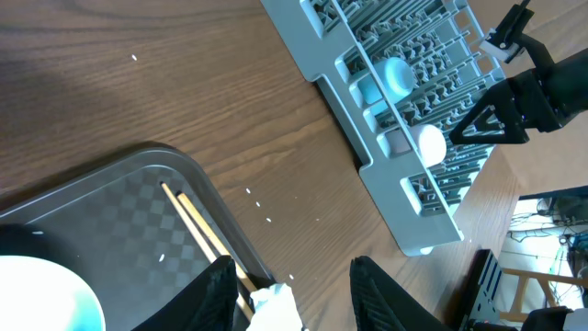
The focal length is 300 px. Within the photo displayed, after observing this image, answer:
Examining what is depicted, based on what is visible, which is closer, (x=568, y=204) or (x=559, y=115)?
(x=559, y=115)

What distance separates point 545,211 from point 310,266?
338.1 centimetres

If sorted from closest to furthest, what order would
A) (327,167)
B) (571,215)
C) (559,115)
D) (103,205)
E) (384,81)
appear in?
(103,205)
(559,115)
(384,81)
(327,167)
(571,215)

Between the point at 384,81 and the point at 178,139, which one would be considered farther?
the point at 384,81

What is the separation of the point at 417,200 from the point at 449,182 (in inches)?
6.25

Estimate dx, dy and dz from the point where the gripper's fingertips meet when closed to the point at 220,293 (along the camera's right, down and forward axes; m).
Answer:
(-0.020, 0.001, -0.014)

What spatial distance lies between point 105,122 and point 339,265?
0.316 m

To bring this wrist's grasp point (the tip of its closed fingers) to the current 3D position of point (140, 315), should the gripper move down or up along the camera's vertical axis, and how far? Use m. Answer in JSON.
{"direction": "down", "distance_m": 0.094}

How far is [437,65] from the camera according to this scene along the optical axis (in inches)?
25.65

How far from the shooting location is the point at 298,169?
39.8 centimetres

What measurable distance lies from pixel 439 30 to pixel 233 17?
1.731ft

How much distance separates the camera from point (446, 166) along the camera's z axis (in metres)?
0.583

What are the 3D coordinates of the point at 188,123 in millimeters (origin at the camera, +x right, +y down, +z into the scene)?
(-118, -47, 327)

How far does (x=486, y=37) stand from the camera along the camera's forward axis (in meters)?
0.334

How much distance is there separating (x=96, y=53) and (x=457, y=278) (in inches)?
25.41

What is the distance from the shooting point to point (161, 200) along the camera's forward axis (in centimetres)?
28.5

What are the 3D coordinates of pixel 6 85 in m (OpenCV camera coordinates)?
(-0.239, -0.067, 0.244)

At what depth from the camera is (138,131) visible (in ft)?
0.966

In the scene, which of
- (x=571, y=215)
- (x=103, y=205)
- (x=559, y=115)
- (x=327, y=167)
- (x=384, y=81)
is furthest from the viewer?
(x=571, y=215)

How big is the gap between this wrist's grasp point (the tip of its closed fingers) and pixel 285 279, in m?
0.268

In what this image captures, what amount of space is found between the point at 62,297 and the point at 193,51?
0.275 meters

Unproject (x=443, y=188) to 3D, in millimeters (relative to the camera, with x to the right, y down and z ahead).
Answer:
(265, 39, 535)

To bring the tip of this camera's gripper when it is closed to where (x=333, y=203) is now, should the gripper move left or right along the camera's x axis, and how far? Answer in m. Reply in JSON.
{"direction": "right", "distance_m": 0.054}

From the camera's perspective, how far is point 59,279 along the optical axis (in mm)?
200

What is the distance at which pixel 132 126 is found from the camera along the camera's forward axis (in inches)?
11.52

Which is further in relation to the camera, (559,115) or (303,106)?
(303,106)

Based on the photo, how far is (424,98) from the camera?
60.3 centimetres
